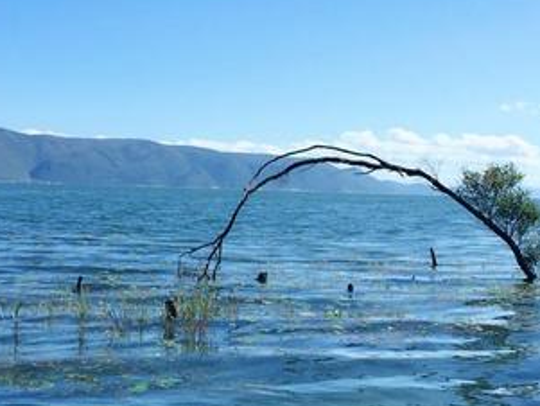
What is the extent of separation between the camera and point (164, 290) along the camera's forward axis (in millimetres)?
36324

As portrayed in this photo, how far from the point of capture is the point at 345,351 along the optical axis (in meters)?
23.2

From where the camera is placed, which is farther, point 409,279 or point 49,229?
point 49,229

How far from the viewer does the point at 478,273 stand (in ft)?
152

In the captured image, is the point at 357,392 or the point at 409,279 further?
the point at 409,279

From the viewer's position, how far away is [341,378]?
1966cm

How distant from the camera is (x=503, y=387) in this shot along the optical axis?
18.8 m

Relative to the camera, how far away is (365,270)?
48.4 meters

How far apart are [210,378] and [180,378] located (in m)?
0.69

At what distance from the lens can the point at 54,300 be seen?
3119cm

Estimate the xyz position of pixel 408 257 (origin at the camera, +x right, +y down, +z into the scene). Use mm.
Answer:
(9530, 3780, 58003)

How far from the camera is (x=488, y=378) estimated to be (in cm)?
1982

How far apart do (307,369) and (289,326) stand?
22.1ft

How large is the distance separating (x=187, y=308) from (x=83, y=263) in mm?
22014

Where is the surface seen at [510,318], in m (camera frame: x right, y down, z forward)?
(8.42, 4.06, 29.45)

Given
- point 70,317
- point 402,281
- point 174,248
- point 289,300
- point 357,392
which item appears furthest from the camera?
point 174,248

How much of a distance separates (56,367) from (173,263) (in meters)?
30.0

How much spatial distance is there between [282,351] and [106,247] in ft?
127

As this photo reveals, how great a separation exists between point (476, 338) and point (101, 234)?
170 ft

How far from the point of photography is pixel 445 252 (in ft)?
208

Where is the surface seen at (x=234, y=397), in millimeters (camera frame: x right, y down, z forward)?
(-729, 3995, 17486)

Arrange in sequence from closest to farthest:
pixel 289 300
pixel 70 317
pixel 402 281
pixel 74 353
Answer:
pixel 74 353 → pixel 70 317 → pixel 289 300 → pixel 402 281

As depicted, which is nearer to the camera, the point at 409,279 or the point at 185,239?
the point at 409,279
